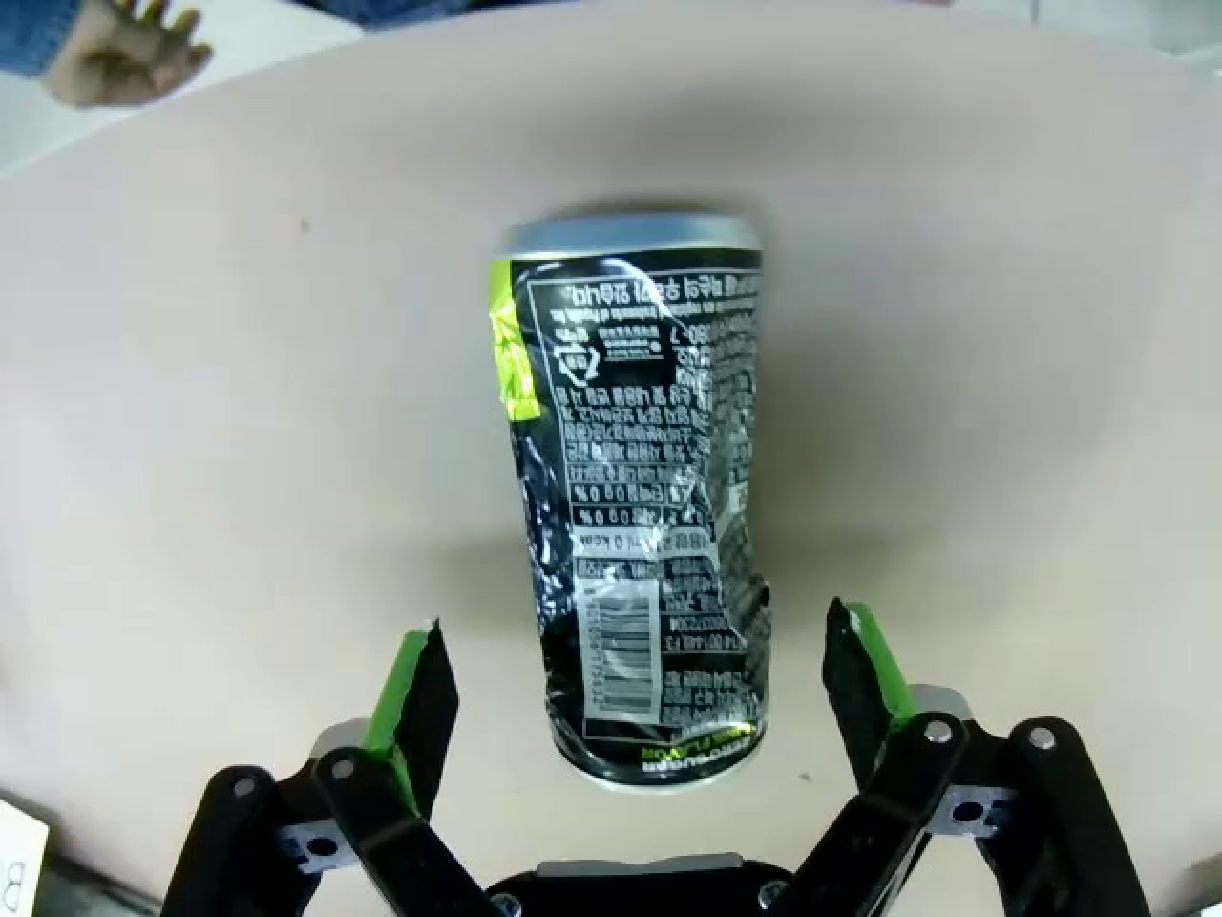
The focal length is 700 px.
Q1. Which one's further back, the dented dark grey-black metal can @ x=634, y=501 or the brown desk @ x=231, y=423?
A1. The brown desk.

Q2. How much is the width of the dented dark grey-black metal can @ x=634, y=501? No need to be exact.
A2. 4 cm.

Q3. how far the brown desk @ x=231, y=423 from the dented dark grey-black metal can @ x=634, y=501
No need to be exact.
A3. 12 cm.

